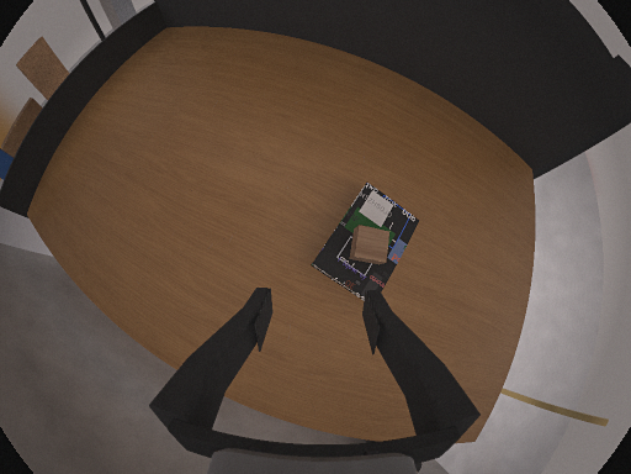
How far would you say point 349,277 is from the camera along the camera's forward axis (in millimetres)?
368

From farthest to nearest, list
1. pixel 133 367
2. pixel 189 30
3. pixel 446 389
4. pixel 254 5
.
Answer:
pixel 189 30 → pixel 254 5 → pixel 133 367 → pixel 446 389

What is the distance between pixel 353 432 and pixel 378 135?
0.64 meters

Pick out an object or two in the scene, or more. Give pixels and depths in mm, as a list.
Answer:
- book (341, 241): 379 mm
- block (370, 245): 350 mm

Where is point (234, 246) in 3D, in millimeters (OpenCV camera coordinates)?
(-143, 16, 388)

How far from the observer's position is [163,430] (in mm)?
258

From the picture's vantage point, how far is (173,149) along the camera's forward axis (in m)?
0.41

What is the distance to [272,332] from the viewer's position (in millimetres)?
364

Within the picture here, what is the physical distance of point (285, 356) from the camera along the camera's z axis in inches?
14.06

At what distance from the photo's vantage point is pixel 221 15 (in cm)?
47.8

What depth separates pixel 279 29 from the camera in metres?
0.51

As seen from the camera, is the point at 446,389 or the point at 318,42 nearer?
the point at 446,389

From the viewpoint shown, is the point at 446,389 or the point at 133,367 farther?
the point at 133,367

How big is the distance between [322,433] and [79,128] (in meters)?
1.23

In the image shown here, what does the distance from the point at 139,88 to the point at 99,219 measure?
16.59 inches

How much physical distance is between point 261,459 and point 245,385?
1.239ft

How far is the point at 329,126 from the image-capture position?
462mm

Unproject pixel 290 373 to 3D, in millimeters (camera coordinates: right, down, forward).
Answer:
(-44, 239, 351)
